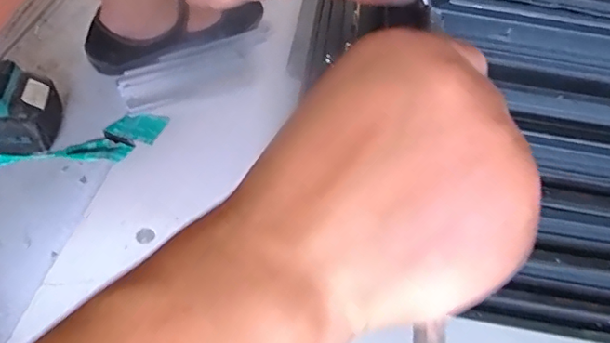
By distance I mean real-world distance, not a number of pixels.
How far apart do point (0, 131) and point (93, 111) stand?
11.4 cm

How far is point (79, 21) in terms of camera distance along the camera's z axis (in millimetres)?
748

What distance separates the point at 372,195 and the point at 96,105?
0.58m

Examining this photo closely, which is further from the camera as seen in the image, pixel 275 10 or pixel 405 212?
pixel 275 10

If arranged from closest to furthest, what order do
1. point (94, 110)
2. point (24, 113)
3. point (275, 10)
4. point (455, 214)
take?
1. point (455, 214)
2. point (24, 113)
3. point (94, 110)
4. point (275, 10)

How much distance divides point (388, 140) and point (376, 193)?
0.61 inches

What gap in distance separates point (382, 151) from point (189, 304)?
0.07m

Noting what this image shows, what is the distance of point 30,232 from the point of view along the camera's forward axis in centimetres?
54.2

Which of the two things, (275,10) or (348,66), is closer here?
(348,66)

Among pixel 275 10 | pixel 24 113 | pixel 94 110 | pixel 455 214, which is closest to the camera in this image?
pixel 455 214

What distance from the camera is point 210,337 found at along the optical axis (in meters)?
0.13

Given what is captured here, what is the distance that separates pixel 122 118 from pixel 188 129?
0.273ft

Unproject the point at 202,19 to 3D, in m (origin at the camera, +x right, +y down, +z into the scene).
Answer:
(-0.137, -0.204, 0.676)

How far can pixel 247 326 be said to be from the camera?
0.429ft

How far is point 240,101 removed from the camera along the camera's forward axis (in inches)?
26.60

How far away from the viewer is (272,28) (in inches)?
29.53

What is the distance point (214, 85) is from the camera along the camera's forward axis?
0.67 metres

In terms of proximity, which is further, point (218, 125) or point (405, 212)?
point (218, 125)

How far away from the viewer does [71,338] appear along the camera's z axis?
125 mm

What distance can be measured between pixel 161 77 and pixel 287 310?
58.0 centimetres

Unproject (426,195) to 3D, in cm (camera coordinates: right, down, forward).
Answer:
(3.3, 0.6, 14.4)

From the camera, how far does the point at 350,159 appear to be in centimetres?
15.1

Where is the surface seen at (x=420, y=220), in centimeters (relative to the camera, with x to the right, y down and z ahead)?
(3.1, 1.3, 14.4)
